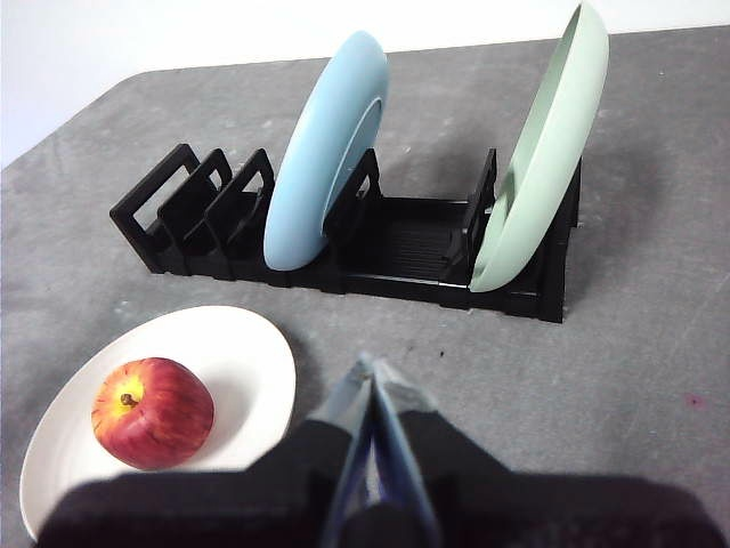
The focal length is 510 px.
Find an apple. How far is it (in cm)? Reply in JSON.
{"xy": [153, 408], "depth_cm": 31.8}
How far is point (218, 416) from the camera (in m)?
0.382
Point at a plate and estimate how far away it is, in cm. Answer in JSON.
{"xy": [338, 125], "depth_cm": 33.0}
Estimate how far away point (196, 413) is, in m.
0.343
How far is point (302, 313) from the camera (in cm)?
44.3
